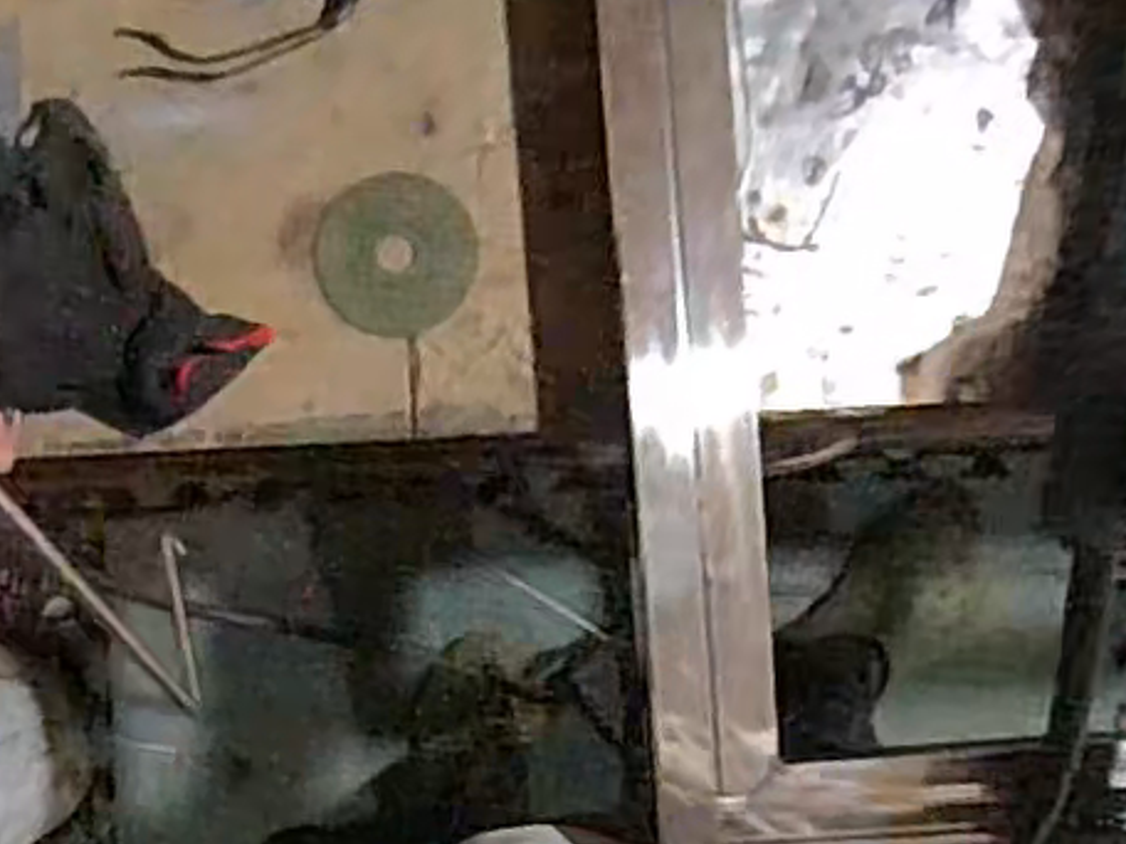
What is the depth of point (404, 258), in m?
0.609
